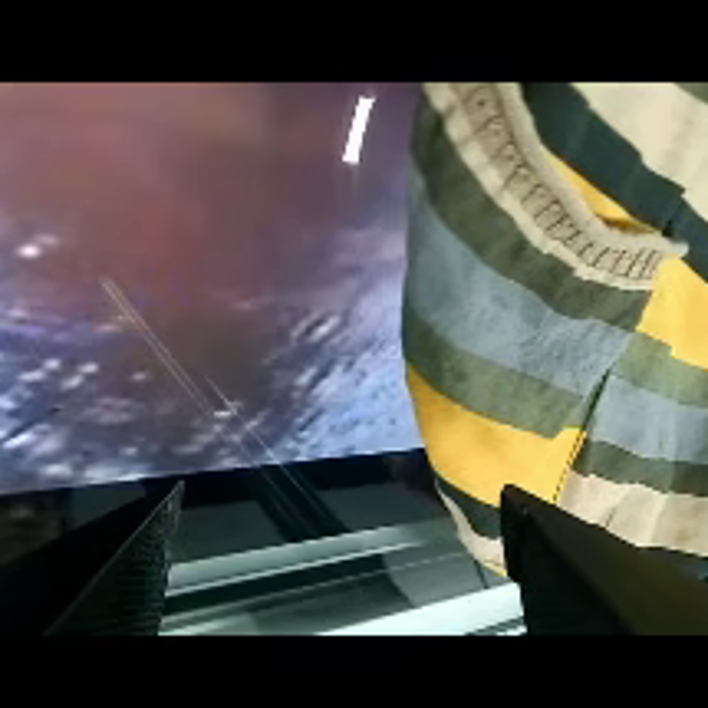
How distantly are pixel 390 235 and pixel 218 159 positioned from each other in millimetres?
73

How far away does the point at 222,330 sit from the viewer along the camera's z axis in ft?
0.846

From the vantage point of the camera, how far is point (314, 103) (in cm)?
23.7

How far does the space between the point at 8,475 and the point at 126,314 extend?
6.2cm

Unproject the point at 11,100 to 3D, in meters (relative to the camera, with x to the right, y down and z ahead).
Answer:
(-0.083, -0.062, 0.191)

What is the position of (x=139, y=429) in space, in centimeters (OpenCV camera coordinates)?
(-7.1, 2.5, 25.8)

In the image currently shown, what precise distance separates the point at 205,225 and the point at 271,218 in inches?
0.88

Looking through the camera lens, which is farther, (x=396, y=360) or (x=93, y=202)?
(x=396, y=360)

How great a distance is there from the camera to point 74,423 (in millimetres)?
243

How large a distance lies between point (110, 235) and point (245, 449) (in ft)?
0.326

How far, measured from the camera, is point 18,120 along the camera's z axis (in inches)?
7.63

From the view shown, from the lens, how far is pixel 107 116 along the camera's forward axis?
0.673ft

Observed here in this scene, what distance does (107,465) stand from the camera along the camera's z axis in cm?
25.8

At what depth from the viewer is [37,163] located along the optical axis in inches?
7.91

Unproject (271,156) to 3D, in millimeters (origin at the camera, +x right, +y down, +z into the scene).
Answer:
(-25, -59, 238)

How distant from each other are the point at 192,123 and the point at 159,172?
1.6 cm

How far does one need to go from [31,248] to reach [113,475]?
86 mm

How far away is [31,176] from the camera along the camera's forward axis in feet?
0.662

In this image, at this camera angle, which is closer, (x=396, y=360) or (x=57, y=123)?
(x=57, y=123)

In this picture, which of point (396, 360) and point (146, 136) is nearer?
point (146, 136)

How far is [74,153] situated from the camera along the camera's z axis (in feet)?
0.672
